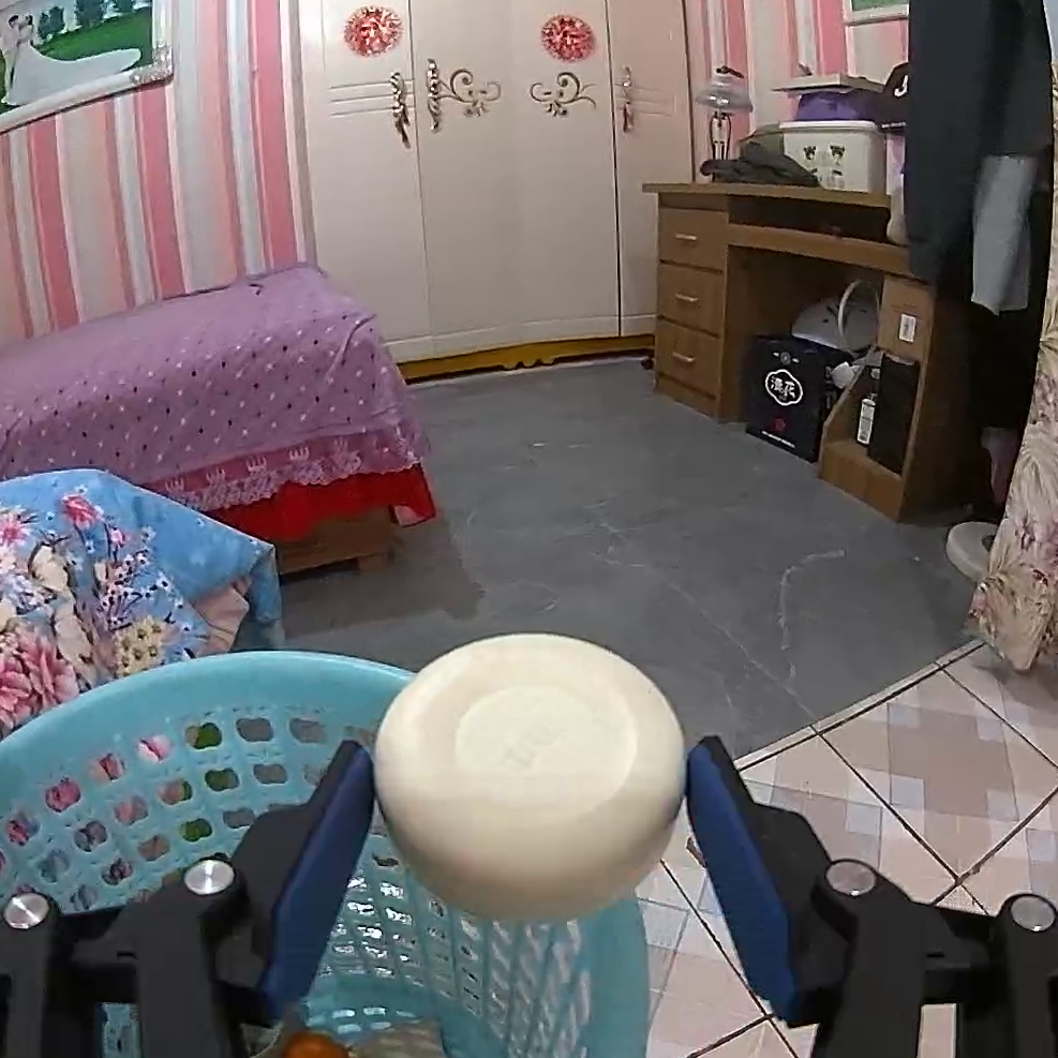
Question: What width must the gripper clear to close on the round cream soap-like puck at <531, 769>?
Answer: 2.2 in

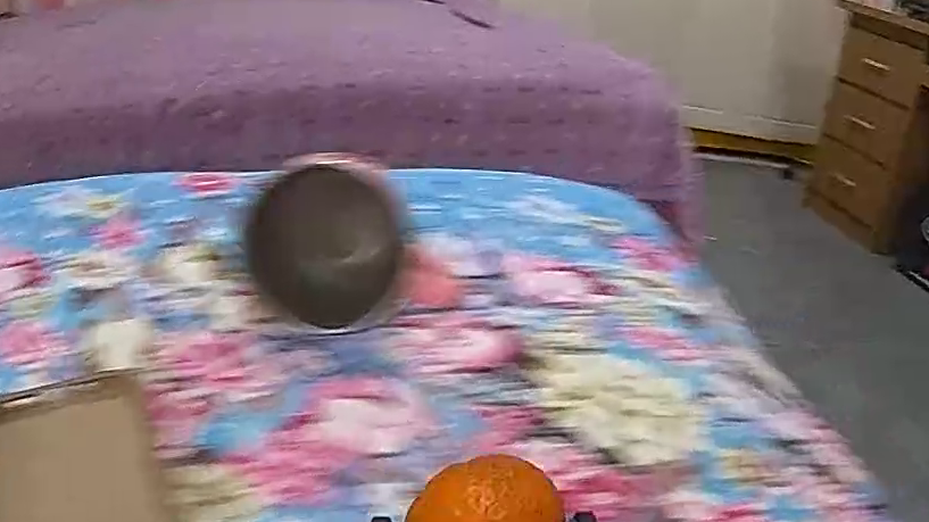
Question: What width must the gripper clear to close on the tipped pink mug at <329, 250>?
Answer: 2.9 in

